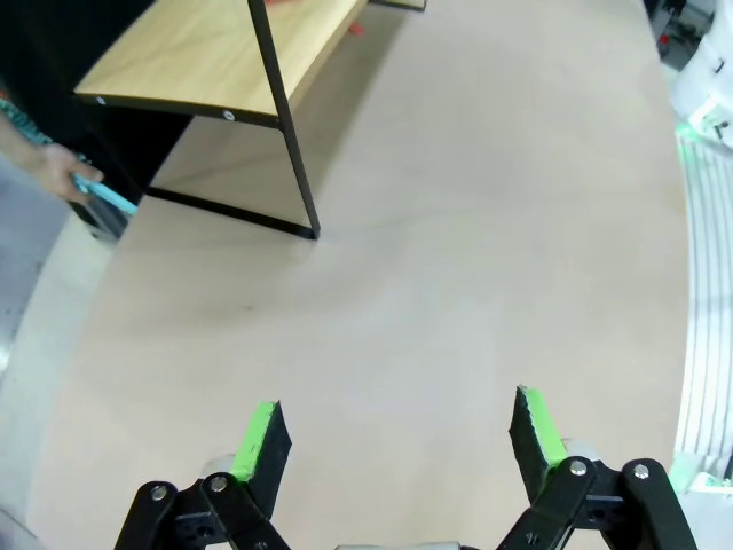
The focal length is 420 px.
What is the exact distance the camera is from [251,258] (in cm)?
37.0

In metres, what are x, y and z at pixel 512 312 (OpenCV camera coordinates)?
(0.124, 0.027, 0.354)

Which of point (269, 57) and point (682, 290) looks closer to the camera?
point (269, 57)

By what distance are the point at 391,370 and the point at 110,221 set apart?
1.11 m

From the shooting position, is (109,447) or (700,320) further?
(700,320)

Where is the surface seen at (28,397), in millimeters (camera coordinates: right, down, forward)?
(-1225, 410, 1073)

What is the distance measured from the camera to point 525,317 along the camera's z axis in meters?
0.35

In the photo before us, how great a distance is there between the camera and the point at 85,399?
319 millimetres

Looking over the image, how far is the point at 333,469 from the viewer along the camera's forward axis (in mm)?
307

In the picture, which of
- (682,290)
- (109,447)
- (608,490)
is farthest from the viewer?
(682,290)

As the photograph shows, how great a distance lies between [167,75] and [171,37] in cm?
5.4

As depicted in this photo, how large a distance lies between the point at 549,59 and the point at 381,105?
26.2cm

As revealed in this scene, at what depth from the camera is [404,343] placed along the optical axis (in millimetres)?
344

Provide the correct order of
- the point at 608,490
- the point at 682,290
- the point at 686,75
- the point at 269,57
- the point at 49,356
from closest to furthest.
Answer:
the point at 608,490 < the point at 269,57 < the point at 682,290 < the point at 686,75 < the point at 49,356

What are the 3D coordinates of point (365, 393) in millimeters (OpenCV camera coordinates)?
(-5, 90, 329)

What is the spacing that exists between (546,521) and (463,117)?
436mm

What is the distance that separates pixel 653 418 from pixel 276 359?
0.35 m

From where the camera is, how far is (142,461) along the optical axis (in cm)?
30.3

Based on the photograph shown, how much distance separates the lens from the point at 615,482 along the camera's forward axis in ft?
0.28

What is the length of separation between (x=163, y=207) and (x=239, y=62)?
8.11 inches

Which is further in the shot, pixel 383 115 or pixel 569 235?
pixel 383 115

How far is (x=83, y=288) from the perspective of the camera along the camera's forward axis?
1.19 meters

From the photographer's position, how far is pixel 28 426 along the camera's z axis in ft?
3.42
